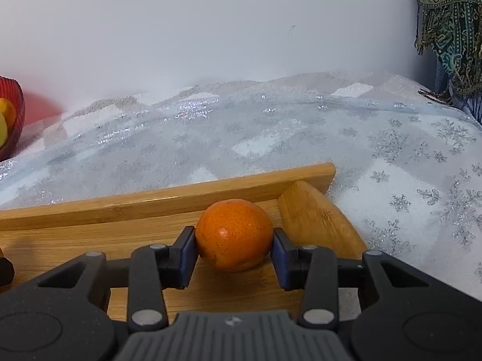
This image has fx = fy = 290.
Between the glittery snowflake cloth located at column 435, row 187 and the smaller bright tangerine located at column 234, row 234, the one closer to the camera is the smaller bright tangerine.
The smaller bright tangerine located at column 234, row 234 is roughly three centimetres across.
